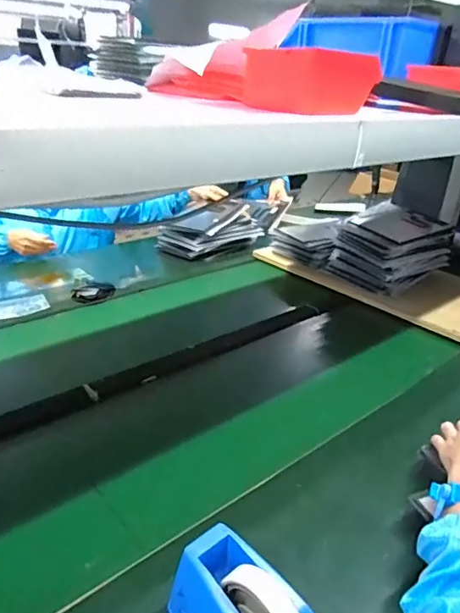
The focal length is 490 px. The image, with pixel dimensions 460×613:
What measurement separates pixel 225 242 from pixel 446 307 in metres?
0.64

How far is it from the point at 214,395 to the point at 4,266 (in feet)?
2.74

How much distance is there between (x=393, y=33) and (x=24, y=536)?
43.53 inches

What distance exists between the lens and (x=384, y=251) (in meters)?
1.18

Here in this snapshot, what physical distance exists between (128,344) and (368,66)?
2.140 feet

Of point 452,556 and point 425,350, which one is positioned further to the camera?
point 425,350

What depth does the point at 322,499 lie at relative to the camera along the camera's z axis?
62.8cm

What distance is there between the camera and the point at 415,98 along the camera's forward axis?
715 millimetres

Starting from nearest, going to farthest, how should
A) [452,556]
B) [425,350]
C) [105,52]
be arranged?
[452,556] < [105,52] < [425,350]

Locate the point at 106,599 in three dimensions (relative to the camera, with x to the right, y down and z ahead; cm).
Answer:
(-12.7, 30.1, 49.3)

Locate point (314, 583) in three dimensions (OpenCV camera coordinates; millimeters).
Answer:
(94, 310, 539)

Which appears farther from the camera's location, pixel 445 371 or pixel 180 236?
pixel 180 236

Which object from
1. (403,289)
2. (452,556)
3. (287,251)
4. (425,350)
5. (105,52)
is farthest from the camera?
(287,251)

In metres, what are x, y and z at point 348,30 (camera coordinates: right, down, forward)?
(0.252, -0.588, 1.046)

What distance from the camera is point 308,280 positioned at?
136.3 centimetres

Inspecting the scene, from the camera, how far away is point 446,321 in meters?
1.10

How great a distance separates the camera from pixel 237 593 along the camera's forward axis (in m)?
0.44

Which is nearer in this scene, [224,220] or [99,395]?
[99,395]

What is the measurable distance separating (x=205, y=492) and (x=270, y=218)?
50.06 inches

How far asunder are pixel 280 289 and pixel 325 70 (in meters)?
0.83

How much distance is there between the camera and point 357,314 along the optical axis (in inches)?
45.70

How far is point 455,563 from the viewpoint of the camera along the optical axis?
17.78 inches

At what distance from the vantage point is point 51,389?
34.17 inches
